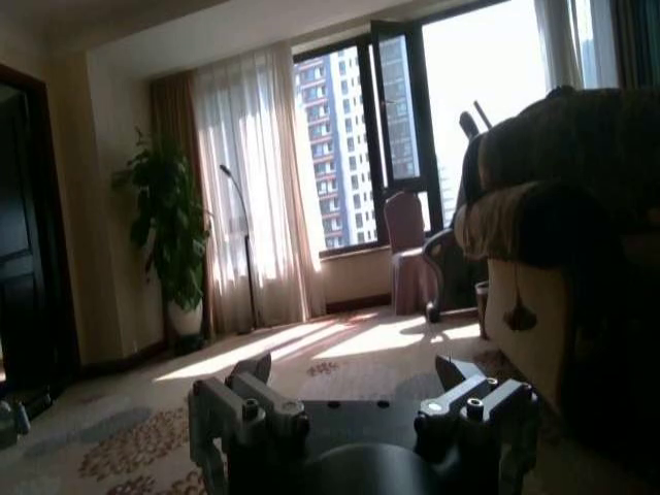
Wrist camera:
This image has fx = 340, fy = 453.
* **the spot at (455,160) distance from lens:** 3.68 m
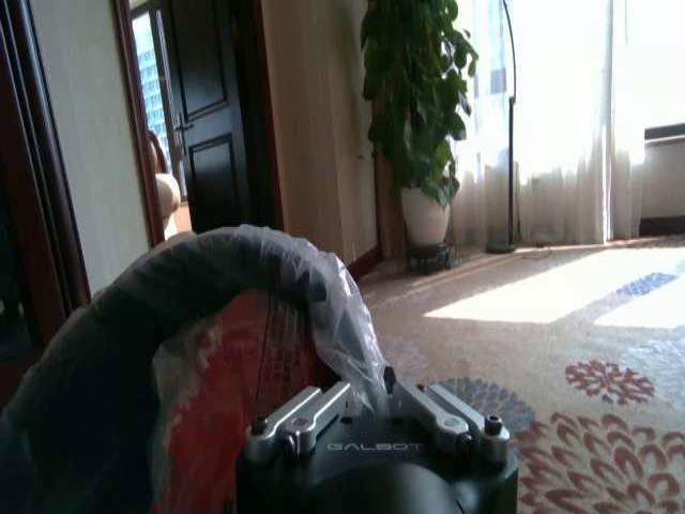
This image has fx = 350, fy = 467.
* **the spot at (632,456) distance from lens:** 0.80 m
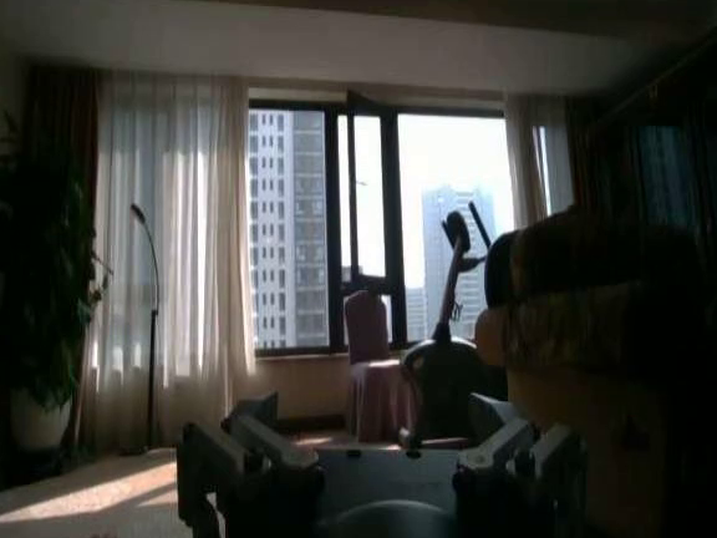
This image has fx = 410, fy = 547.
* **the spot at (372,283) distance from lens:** 3.85 m
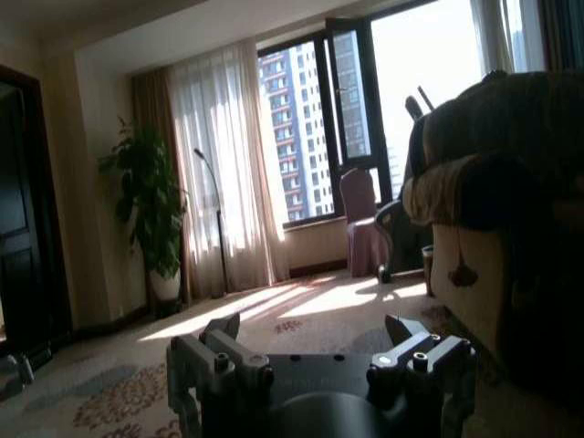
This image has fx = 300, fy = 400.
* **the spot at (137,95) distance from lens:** 3.93 m
